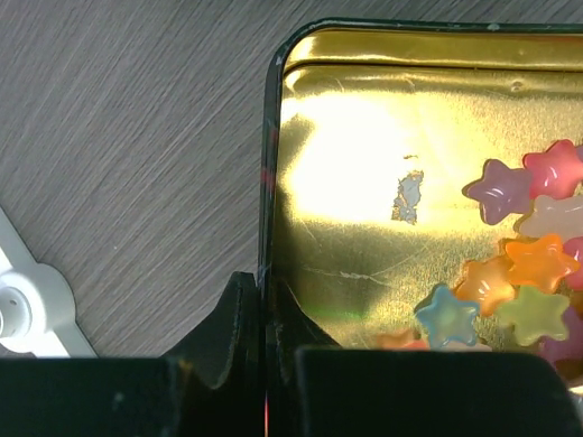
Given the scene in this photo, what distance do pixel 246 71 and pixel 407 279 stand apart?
13.8 cm

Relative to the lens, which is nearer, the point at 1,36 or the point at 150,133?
the point at 150,133

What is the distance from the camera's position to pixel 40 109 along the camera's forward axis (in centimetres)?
29.2

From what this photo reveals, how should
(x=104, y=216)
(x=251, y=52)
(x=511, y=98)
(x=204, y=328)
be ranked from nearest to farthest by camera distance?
(x=204, y=328) → (x=511, y=98) → (x=251, y=52) → (x=104, y=216)

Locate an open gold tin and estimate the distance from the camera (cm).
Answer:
(359, 170), 15.9 cm

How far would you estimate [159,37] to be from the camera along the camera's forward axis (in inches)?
9.83

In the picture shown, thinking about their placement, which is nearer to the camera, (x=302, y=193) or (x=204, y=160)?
(x=302, y=193)

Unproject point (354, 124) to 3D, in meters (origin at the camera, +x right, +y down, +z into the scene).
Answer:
(0.022, -0.033, 0.158)

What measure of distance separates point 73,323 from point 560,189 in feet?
0.968

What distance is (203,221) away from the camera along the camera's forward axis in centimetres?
25.2

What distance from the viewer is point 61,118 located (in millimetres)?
286

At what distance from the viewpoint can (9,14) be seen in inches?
11.60

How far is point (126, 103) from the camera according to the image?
264mm

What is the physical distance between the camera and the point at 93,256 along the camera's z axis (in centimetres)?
28.8

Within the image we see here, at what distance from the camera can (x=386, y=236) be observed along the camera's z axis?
6.36 inches

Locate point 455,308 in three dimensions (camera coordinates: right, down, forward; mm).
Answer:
(60, 33, 163)

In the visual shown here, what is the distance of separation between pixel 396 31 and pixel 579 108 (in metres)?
0.066

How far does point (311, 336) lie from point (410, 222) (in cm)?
8.4
